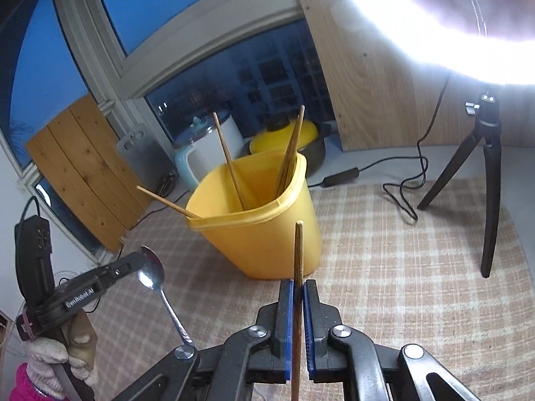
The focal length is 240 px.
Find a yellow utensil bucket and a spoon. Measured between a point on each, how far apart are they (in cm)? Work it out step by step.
Yellow utensil bucket: at (256, 238), depth ~ 24.5 cm
Spoon: at (150, 275), depth ~ 23.0 cm
Offset across the image ~ 13.4 cm
Depth offset = 24.5 - 23.0 = 1.5 cm
Straight-line distance = sqrt(offset across the image**2 + depth offset**2) = sqrt(13.4**2 + 1.5**2) = 13.5 cm
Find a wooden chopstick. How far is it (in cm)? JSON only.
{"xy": [227, 153], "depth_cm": 29.4}
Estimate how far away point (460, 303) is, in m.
0.212
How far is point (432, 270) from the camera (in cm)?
25.5
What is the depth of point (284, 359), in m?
0.068
